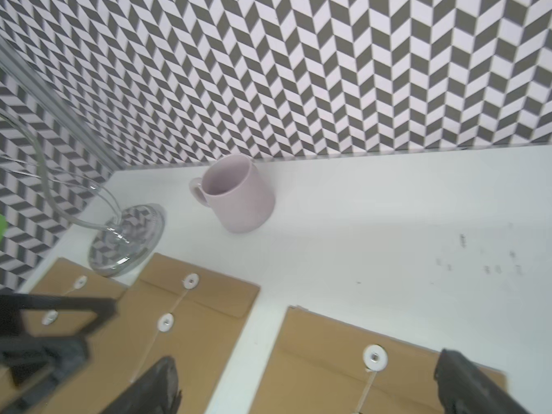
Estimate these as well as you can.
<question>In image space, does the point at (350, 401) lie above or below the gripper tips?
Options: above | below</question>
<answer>below</answer>
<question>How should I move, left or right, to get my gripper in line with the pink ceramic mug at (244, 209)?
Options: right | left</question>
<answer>left</answer>
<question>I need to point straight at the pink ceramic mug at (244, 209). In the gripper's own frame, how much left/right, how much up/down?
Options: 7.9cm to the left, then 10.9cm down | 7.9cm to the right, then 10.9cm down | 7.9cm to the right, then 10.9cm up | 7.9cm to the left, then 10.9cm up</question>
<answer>7.9cm to the left, then 10.9cm down</answer>
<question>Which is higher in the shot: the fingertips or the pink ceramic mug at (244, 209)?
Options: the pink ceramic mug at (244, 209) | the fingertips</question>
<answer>the pink ceramic mug at (244, 209)</answer>
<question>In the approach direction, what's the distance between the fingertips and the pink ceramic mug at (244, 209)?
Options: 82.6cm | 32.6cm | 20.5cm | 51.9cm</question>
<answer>32.6cm</answer>
